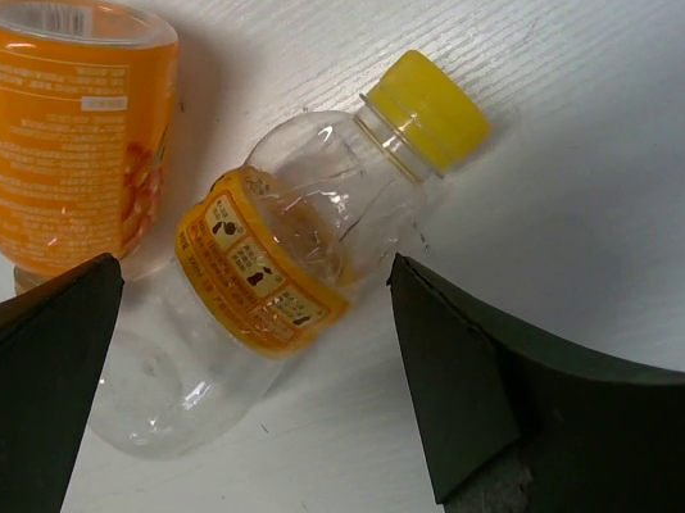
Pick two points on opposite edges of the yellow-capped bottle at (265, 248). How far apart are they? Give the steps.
Physical size ≈ 5.0 cm
Opposite edges: (207, 196), (341, 316)
Size in pixels = sqrt((341 - 207)^2 + (316 - 196)^2) = 180 px
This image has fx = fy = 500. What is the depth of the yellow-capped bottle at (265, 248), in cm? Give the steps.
Distance = focal length * physical size / size in pixels = 500 * 5.0 / 180 = 13.9 cm
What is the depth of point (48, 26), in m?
0.141
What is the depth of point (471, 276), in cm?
16.4
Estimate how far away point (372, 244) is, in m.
0.147
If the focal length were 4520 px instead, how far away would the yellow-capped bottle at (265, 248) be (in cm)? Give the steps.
Distance = focal length * physical size / size in pixels = 4520 * 5.0 / 180 = 125.6 cm
